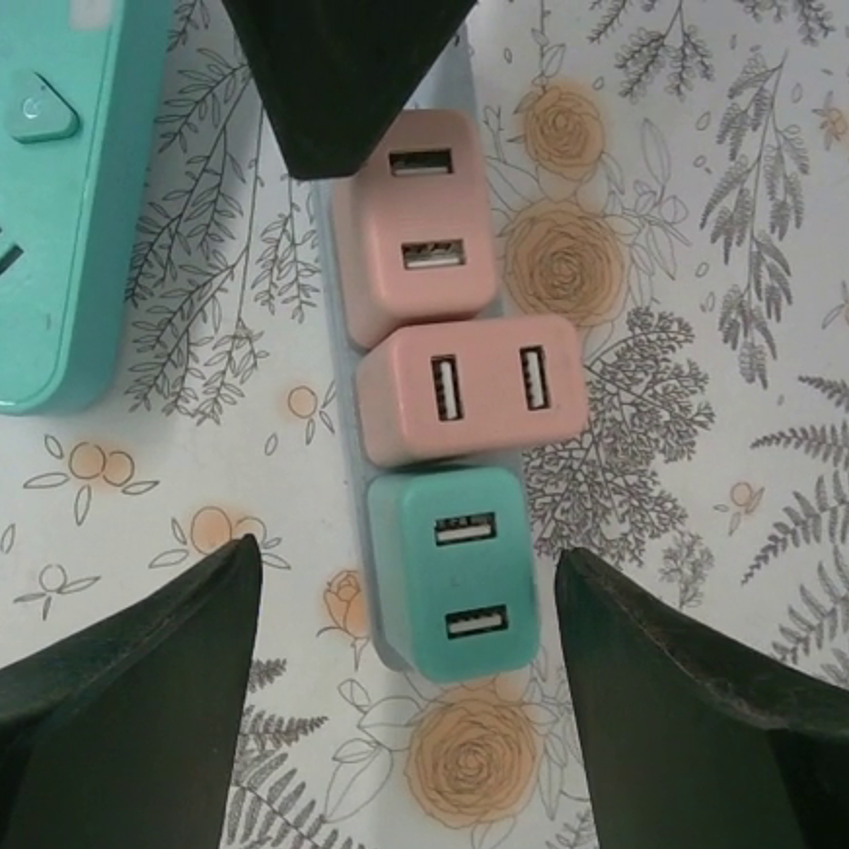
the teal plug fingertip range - 1 centimeter
